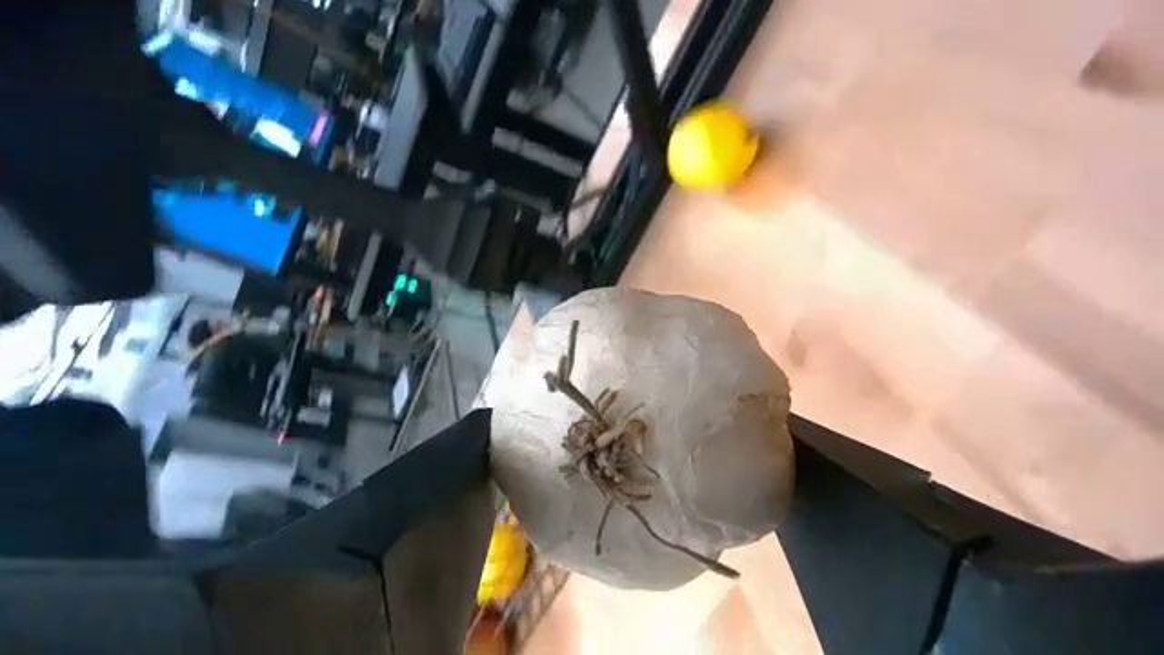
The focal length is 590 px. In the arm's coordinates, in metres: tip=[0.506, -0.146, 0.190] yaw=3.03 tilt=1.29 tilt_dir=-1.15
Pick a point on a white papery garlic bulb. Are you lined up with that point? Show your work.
White papery garlic bulb: pixel (668, 352)
Going straight down, the gripper lands at: (1141, 565)
Offset right in the image ≈ 0.029 m, after correcting for the viewing angle (in raw pixels, the point is left of the landing spot)
Offset up in the image ≈ -0.003 m
Image right, in the arm's axes = (cos(yaw), sin(yaw)) = (cos(3.03), sin(3.03)) = (-0.994, 0.111)
Image up, in the arm's axes = (-sin(yaw), cos(yaw)) = (-0.111, -0.994)
Move = offset right · image right + offset up · image up = 0.029 · (-0.994, 0.111) + (-0.003) · (-0.111, -0.994) = (-0.028, 0.006) m
New position = tip + move = (0.506, -0.146) + (-0.028, 0.006) = (0.478, -0.140) m
Length of the move = √((-0.028)² + 0.006²) = 0.029 m
Lined up (within 0.02 m)? 0.029 ≥ 0.02, so no
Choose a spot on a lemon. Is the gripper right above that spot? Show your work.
Lemon: pixel (713, 146)
Going straight down, the gripper lands at: (1141, 565)
Offset right in the image ≈ -0.092 m
Offset up in the image ≈ 0.284 m
Image right, in the arm's axes = (cos(yaw), sin(yaw)) = (cos(3.03), sin(3.03)) = (-0.994, 0.111)
Image up, in the arm's axes = (-sin(yaw), cos(yaw)) = (-0.111, -0.994)
Move = offset right · image right + offset up · image up = -0.092 · (-0.994, 0.111) + 0.284 · (-0.111, -0.994) = (0.060, -0.293) m
New position = tip + move = (0.506, -0.146) + (0.060, -0.293) = (0.566, -0.439) m
Length of the move = √(0.060² + (-0.293)²) = 0.299 m
Lined up (within 0.02 m)? 0.299 ≥ 0.02, so no
